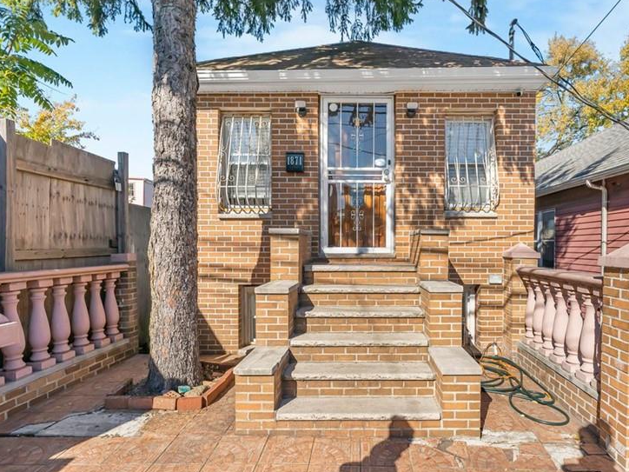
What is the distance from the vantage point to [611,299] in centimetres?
250

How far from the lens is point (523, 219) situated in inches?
202

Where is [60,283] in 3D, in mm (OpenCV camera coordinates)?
(-2554, 500, 4334)

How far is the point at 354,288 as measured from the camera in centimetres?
418

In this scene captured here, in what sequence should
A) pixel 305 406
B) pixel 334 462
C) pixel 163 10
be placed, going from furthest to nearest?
pixel 163 10, pixel 305 406, pixel 334 462

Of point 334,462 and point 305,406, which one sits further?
point 305,406

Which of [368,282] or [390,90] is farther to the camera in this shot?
[390,90]

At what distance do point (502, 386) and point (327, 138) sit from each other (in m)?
3.94

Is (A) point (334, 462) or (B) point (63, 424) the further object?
(B) point (63, 424)

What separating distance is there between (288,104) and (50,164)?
2886mm

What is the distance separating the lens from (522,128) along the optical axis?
5.14m

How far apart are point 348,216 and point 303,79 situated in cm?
199

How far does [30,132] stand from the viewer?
15.5 m

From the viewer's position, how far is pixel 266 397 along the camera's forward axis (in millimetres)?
3081

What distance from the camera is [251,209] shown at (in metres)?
5.76

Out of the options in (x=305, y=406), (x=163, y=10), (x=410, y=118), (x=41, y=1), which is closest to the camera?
(x=305, y=406)

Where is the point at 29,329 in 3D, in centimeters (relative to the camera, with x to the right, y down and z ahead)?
(-271, 91, 413)

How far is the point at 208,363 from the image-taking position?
15.8 ft

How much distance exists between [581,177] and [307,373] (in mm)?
8284

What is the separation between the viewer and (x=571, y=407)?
3060mm

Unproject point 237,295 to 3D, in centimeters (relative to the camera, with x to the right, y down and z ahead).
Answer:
(-103, 85, 557)

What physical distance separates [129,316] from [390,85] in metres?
4.69

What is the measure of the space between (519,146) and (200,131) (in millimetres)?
4544
